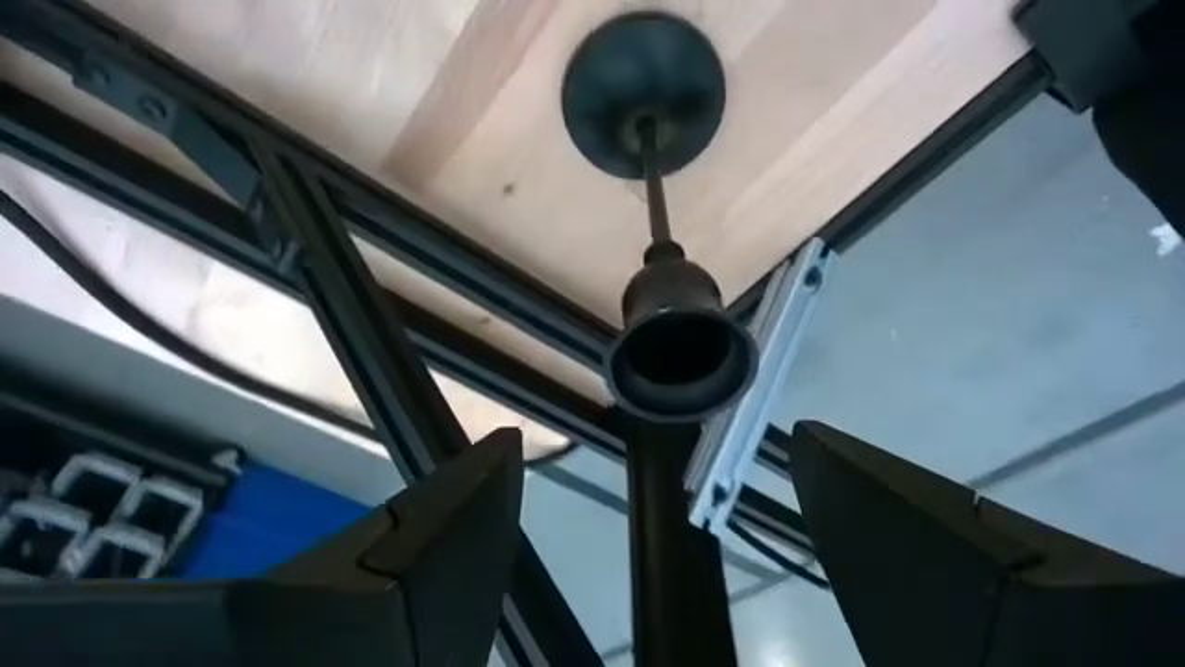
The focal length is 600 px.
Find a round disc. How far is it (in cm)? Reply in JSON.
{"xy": [643, 73], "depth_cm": 24.7}
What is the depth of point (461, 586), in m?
0.07
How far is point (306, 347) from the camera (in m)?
0.38
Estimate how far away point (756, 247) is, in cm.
31.6
